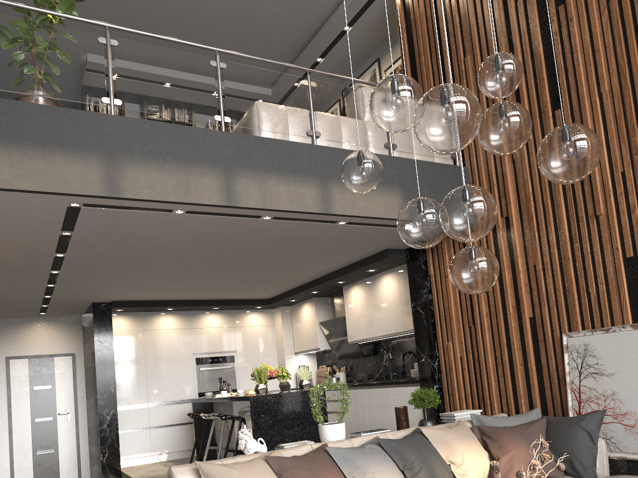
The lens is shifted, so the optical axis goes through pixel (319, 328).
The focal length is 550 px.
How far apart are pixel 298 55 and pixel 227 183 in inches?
185

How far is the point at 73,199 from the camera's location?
374 centimetres

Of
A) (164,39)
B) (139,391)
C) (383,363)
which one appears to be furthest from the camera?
(139,391)

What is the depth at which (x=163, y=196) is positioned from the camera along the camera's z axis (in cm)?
394

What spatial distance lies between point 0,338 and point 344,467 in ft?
23.0

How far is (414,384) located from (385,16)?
184 inches

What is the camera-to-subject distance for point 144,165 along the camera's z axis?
3901mm

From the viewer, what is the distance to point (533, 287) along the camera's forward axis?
16.0ft

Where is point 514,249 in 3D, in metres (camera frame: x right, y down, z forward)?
(1.80, -0.72, 5.02)

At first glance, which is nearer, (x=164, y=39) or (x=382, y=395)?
(x=164, y=39)

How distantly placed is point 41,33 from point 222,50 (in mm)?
1319

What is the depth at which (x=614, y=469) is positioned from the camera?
4123mm

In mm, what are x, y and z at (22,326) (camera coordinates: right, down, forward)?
(-4643, -20, 8547)

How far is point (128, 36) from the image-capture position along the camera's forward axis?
7.15 meters

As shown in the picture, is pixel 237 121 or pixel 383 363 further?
pixel 383 363

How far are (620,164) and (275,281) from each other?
442cm

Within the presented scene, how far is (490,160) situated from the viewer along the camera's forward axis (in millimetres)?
5248

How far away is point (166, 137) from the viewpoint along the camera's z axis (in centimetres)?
401

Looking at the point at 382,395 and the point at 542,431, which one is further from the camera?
the point at 382,395

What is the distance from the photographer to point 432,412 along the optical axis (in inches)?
234

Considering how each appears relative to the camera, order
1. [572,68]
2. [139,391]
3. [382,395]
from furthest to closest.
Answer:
[139,391] → [382,395] → [572,68]

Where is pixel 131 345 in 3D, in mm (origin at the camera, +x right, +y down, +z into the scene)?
(-2840, 274, 8272)

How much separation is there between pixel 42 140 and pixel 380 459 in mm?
3077
